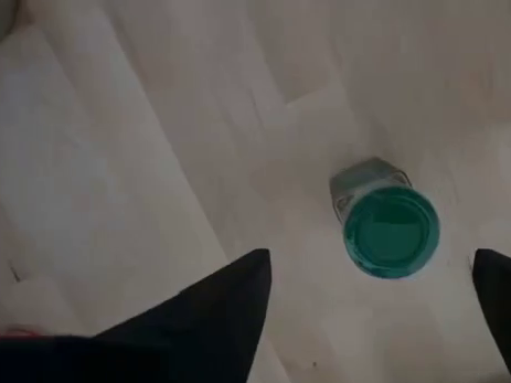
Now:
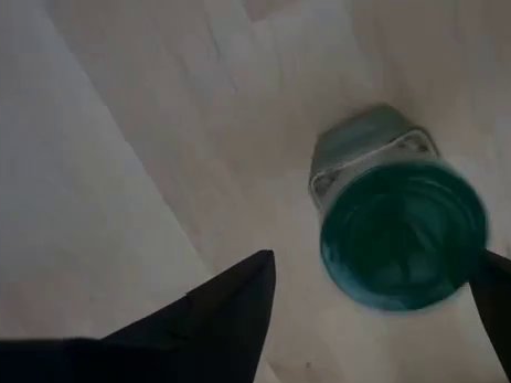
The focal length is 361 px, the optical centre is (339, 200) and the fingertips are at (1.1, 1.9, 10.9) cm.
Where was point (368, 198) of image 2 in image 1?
[373, 207]
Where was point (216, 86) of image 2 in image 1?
[256, 142]
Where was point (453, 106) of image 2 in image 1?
[421, 158]
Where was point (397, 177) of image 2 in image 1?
[390, 195]
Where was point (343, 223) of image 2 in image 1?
[357, 223]
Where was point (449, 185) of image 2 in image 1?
[421, 204]
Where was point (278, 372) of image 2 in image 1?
[289, 370]
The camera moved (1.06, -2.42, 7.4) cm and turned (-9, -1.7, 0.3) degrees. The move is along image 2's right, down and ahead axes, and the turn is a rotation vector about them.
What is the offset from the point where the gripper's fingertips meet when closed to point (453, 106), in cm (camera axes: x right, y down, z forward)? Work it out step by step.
In image 1: (421, 158)
Lens distortion: small
Corrected for the turn = (421, 158) rotated by (9, 1.7, -0.3) degrees = (435, 98)
Disparity in x = 435 − 453 = -18 px
Pixels from centre = 435 − 339 = 96 px
Depth = (focal length × move right − pixels from centre × move ahead) ÷ disparity = (361 × 1.06 − 96 × 7.4) ÷ (-18) = (382.66 − 710.4) ÷ (-18) = -327.74 ÷ (-18) = 18.2 cm
Right of the camera = (x − centre x) × depth ÷ focal length = (453 − 339) × 18.2 ÷ 361 = 5.7 cm
Down from the camera = (y − centre y) × depth ÷ focal length = (106 − 200) × 18.2 ÷ 361 = -4.7 cm
From the fingertips = (right, down, depth) − fingertips = (5.7, -4.7, 18.2) − (1.1, 1.9, 10.9) = (4.6, -6.6, 7.3) cm
Is that point where the fingertips would close? no
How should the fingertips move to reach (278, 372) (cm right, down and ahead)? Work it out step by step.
In image 1: (289, 370)
Lens distortion: small
Corrected for the turn = (289, 370) rotated by (9, 1.7, -0.3) degrees = (303, 305)
Disparity in y = 305 − 372 = -67 px
Pixels from centre = 305 − 200 = 105 px
Depth = (focal length × move down − pixels from centre × move ahead) ÷ disparity = (361 × (-2.42) − 105 × 7.4) ÷ (-67) = (-873.62 − 777) ÷ (-67) = -1650.62 ÷ (-67) = 24.6 cm
Right of the camera = (x − centre x) × depth ÷ focal length = (278 − 339) × 24.6 ÷ 361 = -4.2 cm
Down from the camera = (y − centre y) × depth ÷ focal length = (372 − 200) × 24.6 ÷ 361 = 11.7 cm
From the fingertips = (right, down, depth) − fingertips = (-4.2, 11.7, 24.6) − (1.1, 1.9, 10.9) = (-5.3, 9.8, 13.7) cm
Is that point where the fingertips would close? no
